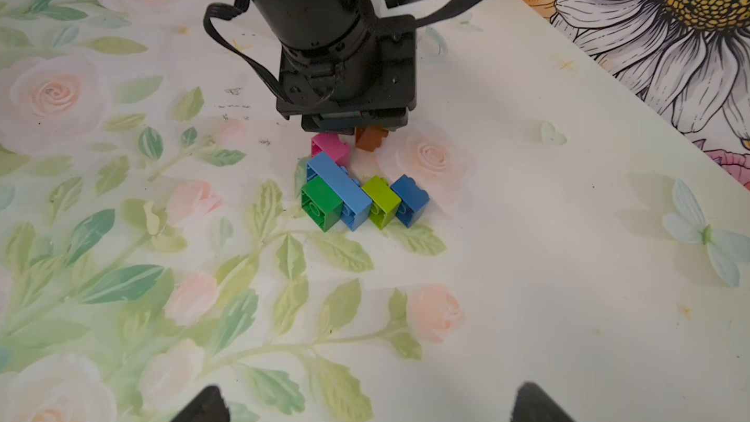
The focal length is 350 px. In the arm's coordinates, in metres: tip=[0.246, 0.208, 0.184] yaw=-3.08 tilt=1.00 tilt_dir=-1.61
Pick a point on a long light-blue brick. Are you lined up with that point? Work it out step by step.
Long light-blue brick: at (338, 186)
Where the gripper would land if it went straight down: (332, 411)
Offset right in the picture ≈ -0.006 m
Offset up in the picture ≈ 0.156 m
Picture right, in the arm's axes = (cos(yaw), sin(yaw)) = (cos(-3.08), sin(-3.08)) = (-0.998, -0.062)
Picture up, in the arm's axes = (-sin(yaw), cos(yaw)) = (0.062, -0.998)
Move = offset right × picture right + offset up × picture up = -0.006 × (-0.998, -0.062) + 0.156 × (0.062, -0.998) = (0.016, -0.155) m
Target = tip + move = (0.246, 0.208) + (0.016, -0.155) = (0.262, 0.053) m
Distance to move = √(0.016² + (-0.155)²) = 0.156 m
Lined up (within 0.02 m)? 0.156 ≥ 0.02, so no
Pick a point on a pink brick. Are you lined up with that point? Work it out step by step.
Pink brick: at (331, 145)
Where the gripper would land if it went straight down: (332, 411)
Offset right in the picture ≈ -0.016 m
Offset up in the picture ≈ 0.200 m
Picture right, in the arm's axes = (cos(yaw), sin(yaw)) = (cos(-3.08), sin(-3.08)) = (-0.998, -0.062)
Picture up, in the arm's axes = (-sin(yaw), cos(yaw)) = (0.062, -0.998)
Move = offset right × picture right + offset up × picture up = -0.016 × (-0.998, -0.062) + 0.200 × (0.062, -0.998) = (0.028, -0.199) m
Target = tip + move = (0.246, 0.208) + (0.028, -0.199) = (0.274, 0.009) m
Distance to move = √(0.028² + (-0.199)²) = 0.201 m
Lined up (within 0.02 m)? 0.201 ≥ 0.02, so no
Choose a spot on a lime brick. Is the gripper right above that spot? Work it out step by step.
Lime brick: at (379, 201)
Where the gripper would land if it went straight down: (332, 411)
Offset right in the picture ≈ 0.030 m
Offset up in the picture ≈ 0.147 m
Picture right, in the arm's axes = (cos(yaw), sin(yaw)) = (cos(-3.08), sin(-3.08)) = (-0.998, -0.062)
Picture up, in the arm's axes = (-sin(yaw), cos(yaw)) = (0.062, -0.998)
Move = offset right × picture right + offset up × picture up = 0.030 × (-0.998, -0.062) + 0.147 × (0.062, -0.998) = (-0.021, -0.149) m
Target = tip + move = (0.246, 0.208) + (-0.021, -0.149) = (0.225, 0.059) m
Distance to move = √((-0.021)² + (-0.149)²) = 0.150 m
Lined up (within 0.02 m)? 0.150 ≥ 0.02, so no
